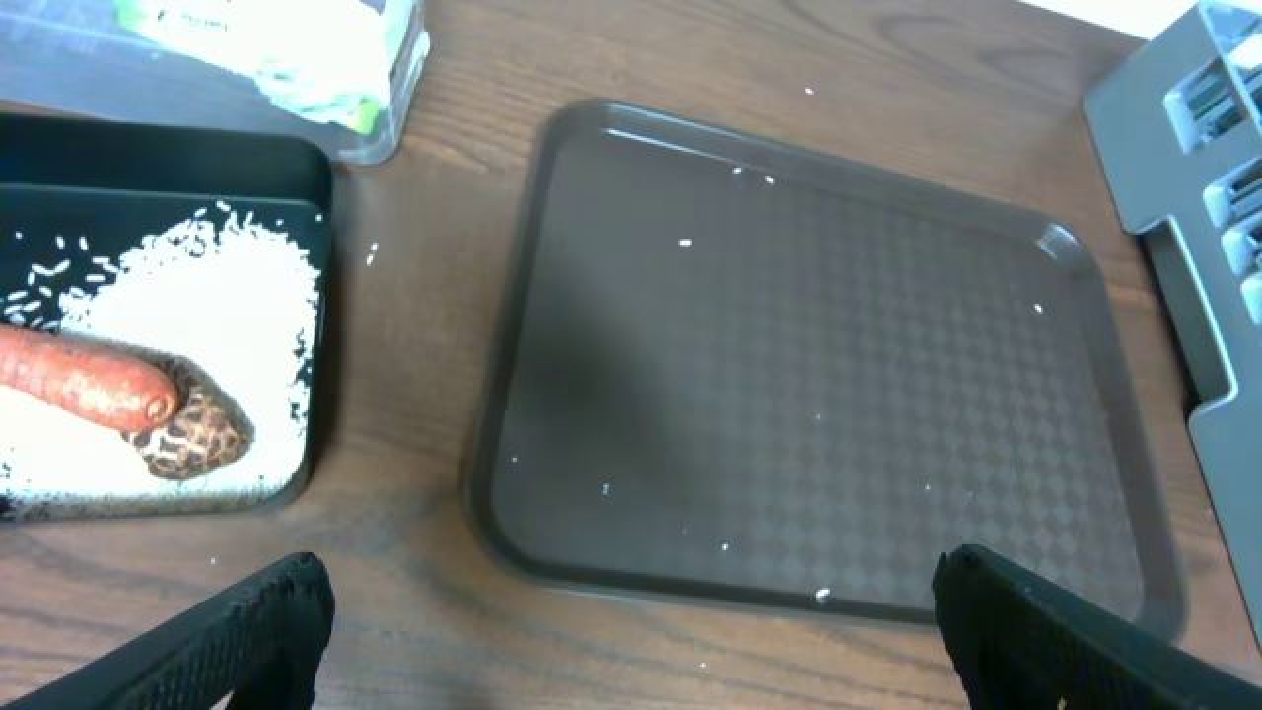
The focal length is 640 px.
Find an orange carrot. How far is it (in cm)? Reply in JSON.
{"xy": [75, 375], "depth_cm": 24.1}
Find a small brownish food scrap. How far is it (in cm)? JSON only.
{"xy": [200, 442], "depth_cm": 26.7}
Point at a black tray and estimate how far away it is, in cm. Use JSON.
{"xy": [809, 387], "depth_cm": 37.5}
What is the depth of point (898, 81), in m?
0.516
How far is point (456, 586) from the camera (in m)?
0.289
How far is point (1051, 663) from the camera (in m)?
0.072
